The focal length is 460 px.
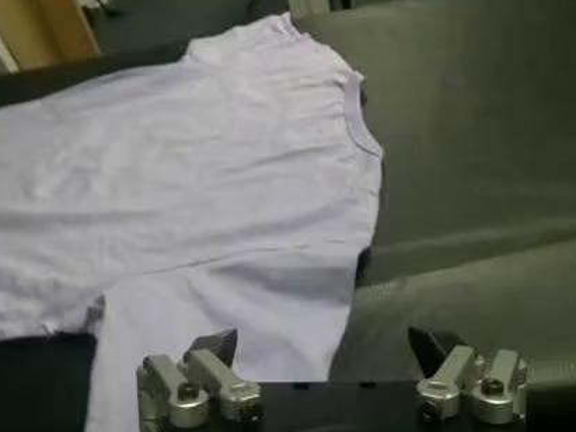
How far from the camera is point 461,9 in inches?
22.57

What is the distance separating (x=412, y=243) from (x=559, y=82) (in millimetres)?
248

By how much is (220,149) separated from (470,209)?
223 millimetres

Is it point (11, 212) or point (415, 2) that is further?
point (415, 2)

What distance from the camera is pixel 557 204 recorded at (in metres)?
0.308

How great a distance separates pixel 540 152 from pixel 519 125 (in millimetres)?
39

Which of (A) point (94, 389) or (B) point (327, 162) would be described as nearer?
(A) point (94, 389)

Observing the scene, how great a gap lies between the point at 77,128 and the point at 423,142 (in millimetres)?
357

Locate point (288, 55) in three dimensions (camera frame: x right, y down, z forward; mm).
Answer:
(1, -189, 549)

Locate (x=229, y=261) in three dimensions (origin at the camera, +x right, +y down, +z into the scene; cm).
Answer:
(-3.9, 3.0, 30.7)

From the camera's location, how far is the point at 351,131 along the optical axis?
16.25 inches

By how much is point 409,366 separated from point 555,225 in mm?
144

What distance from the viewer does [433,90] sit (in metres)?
0.442

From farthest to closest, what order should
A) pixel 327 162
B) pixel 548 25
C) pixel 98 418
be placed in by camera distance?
pixel 548 25 > pixel 327 162 > pixel 98 418

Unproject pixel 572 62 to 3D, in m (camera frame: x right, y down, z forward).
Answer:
(0.276, -0.149, 0.440)

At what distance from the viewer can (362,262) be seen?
29.9 centimetres

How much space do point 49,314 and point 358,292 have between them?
0.203 meters

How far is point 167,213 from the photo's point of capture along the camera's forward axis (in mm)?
365

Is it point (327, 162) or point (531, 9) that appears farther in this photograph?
point (531, 9)

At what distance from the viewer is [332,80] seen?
48.7cm

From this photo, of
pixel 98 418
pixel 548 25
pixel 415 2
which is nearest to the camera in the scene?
pixel 98 418

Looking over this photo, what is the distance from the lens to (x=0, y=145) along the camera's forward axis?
0.498 meters

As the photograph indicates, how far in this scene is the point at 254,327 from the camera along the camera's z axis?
27.1 cm
